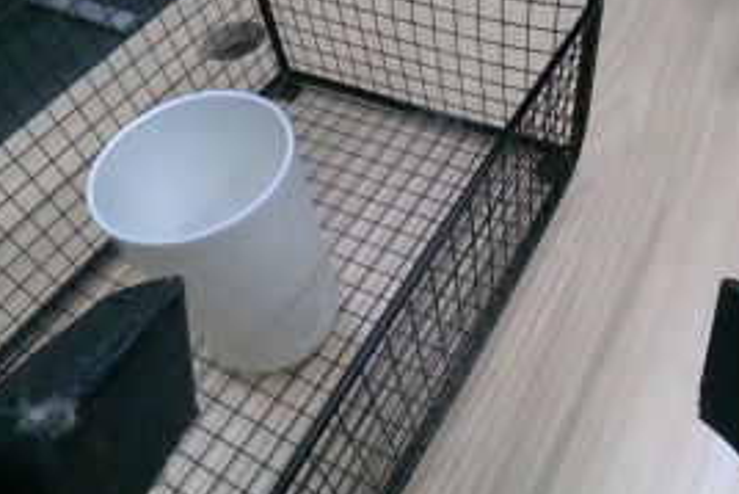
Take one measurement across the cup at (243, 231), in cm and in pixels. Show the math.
True size ≈ 11.8 cm
Endpoints: (144, 113), (329, 332)
Apparent size = √((329 - 144)² + (332 - 113)²) = 287 px
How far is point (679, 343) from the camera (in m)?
0.260
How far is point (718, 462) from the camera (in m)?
0.230
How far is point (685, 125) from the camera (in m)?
0.336
